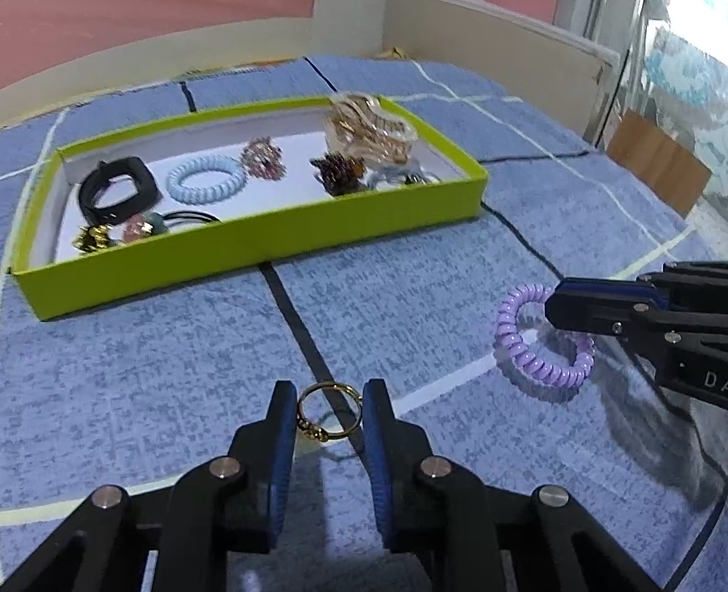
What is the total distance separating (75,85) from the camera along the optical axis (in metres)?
0.92

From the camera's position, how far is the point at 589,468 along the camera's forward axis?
139 mm

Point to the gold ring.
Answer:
(330, 410)

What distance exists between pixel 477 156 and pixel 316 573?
0.33 m

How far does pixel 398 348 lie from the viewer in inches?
6.77

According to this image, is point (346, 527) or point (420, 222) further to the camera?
point (420, 222)

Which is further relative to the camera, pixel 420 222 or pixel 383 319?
pixel 420 222

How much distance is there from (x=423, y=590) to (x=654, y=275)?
178 millimetres

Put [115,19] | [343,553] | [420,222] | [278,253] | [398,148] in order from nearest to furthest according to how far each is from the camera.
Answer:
1. [343,553]
2. [278,253]
3. [420,222]
4. [398,148]
5. [115,19]

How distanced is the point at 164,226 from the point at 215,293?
0.06 metres

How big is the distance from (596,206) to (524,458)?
26.1 cm

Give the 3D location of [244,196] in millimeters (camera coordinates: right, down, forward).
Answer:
(-75, -64, 235)

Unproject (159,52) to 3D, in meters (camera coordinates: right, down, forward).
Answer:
(-0.679, -0.838, 1.009)

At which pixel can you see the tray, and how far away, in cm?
[231,241], 17.6 cm

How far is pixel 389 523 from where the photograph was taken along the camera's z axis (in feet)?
0.22

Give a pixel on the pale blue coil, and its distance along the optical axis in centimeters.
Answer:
(206,178), 24.4 centimeters

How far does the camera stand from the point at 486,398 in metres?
0.16

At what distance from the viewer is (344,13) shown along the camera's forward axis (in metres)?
1.19

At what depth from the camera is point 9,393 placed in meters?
0.12

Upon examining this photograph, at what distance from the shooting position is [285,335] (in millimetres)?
169
